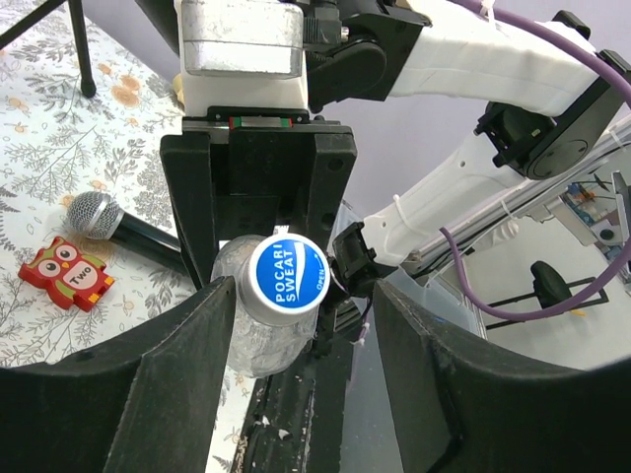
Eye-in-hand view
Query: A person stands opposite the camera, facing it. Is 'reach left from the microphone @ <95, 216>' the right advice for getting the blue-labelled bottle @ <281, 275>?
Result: yes
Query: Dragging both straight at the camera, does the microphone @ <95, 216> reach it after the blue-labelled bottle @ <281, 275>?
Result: yes
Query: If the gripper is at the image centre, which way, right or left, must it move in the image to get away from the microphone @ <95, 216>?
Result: right
